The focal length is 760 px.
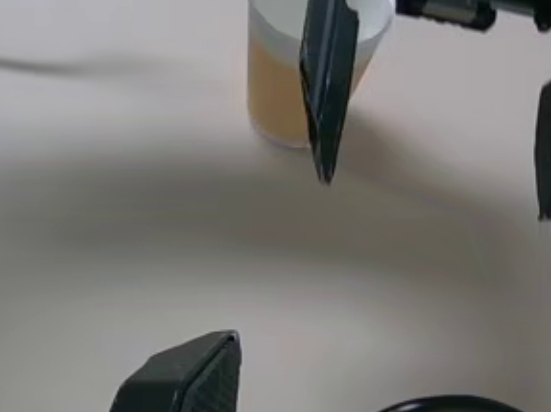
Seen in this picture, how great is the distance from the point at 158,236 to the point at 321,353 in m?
0.10

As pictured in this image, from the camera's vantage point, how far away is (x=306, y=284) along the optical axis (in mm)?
383

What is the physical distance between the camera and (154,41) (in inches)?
17.94

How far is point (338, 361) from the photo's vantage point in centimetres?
36.2

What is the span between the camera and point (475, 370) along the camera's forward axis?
0.37 meters

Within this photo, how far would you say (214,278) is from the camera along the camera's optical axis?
374 mm

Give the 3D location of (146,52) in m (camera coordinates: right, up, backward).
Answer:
(-0.074, 0.088, -0.450)

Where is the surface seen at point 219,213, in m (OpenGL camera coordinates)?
(-0.029, -0.005, -0.398)

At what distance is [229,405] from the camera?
96 millimetres

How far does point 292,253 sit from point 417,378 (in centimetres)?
9.0

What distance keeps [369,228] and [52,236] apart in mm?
162

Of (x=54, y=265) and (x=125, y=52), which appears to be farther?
(x=125, y=52)

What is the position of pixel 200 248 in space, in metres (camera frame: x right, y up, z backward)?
(-0.037, -0.022, -0.384)

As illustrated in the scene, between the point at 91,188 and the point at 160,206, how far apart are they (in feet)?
0.12

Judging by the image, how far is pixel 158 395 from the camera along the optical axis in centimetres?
7.8

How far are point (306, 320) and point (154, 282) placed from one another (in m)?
0.08

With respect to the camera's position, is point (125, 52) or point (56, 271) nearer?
point (56, 271)

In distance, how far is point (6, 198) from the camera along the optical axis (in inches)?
14.93

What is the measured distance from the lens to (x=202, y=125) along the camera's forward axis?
1.403 feet

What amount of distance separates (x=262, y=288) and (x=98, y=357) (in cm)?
8.5
